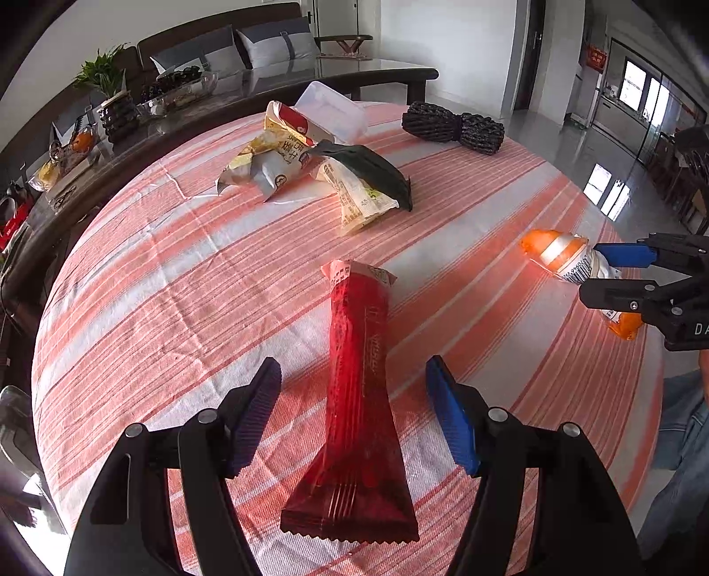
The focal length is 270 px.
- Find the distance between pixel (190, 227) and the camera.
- Around 19.8 cm
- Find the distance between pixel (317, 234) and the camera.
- Around 18.3 cm
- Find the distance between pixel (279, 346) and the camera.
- Around 13.4 cm
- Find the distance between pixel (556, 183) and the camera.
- Around 24.1 cm
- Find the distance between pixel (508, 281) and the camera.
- Around 15.6 cm
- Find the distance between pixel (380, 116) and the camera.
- Around 33.8 cm
